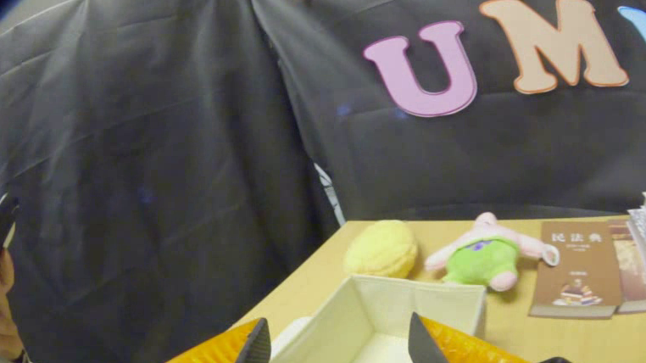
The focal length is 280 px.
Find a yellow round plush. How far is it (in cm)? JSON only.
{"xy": [382, 248], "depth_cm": 55.6}
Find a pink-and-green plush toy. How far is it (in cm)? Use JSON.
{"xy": [488, 254], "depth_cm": 40.7}
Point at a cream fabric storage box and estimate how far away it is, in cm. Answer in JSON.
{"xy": [440, 297], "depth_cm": 29.8}
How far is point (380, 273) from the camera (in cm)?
53.2
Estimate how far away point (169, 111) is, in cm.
61.1
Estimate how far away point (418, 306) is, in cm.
32.9
